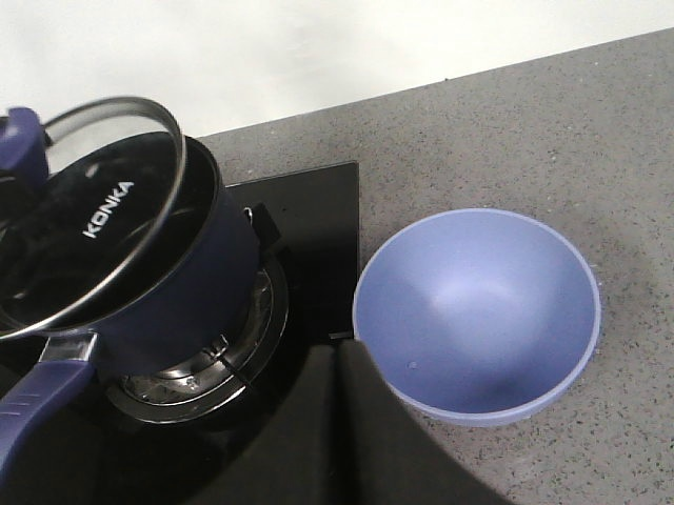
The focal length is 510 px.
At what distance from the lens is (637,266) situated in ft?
1.259

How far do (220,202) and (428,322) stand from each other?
0.177 metres

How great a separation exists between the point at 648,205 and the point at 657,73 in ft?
0.540

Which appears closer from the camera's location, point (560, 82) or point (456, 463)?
point (456, 463)

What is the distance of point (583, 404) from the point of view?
337 millimetres

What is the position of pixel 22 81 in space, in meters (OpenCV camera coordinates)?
(-0.355, -0.179, 0.580)

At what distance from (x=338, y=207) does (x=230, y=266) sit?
173mm

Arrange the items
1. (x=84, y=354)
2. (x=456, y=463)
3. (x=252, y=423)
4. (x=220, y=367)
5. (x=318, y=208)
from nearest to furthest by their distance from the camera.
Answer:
(x=456, y=463) < (x=84, y=354) < (x=252, y=423) < (x=220, y=367) < (x=318, y=208)

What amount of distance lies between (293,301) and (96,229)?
0.549 feet

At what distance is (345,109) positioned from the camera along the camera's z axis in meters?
0.595

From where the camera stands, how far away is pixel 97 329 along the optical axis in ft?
1.002

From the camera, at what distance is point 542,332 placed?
35.4 cm

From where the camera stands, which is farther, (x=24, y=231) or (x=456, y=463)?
(x=24, y=231)

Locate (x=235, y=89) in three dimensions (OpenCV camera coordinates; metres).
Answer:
(-0.120, -0.173, 0.589)

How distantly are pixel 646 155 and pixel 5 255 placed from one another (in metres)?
0.499

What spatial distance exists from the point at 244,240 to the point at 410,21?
0.302 meters

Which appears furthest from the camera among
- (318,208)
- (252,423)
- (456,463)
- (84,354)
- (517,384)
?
(318,208)

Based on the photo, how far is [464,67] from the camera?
56.8 cm

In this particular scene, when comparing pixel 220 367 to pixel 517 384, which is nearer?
pixel 517 384

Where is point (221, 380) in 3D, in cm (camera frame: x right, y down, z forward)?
(-9.5, 11.0, 41.0)

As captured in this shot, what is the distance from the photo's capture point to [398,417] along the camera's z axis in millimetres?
82

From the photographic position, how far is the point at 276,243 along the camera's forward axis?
1.630 feet

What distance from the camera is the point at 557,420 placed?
0.335 metres
